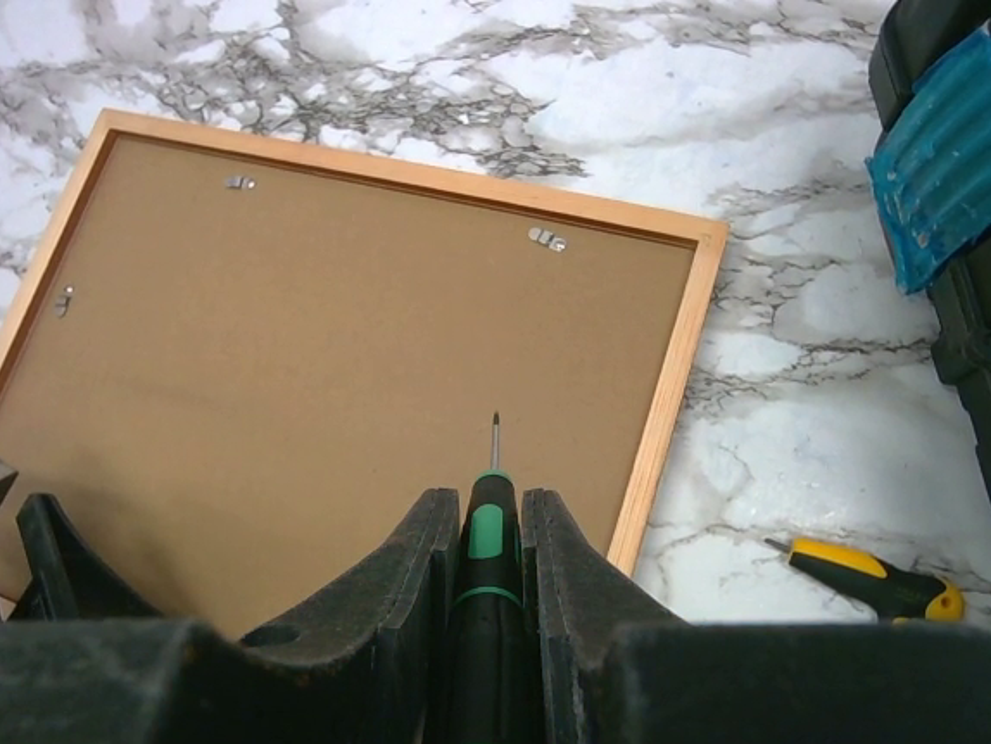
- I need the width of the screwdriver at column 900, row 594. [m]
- It's about 0.021 m across.
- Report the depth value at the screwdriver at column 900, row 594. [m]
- Its depth is about 0.310 m.
